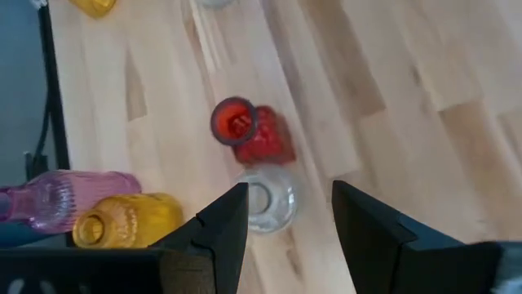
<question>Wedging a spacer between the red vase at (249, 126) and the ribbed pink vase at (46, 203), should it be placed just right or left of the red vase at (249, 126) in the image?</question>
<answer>Left.</answer>
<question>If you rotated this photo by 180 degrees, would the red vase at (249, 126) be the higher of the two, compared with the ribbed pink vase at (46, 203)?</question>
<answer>No.</answer>
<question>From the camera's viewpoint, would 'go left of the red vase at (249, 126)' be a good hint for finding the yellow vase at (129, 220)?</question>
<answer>Yes.</answer>
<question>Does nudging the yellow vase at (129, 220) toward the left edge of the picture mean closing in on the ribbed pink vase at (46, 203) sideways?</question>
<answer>Yes.</answer>
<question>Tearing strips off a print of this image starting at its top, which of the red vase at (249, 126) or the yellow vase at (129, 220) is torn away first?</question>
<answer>The red vase.</answer>
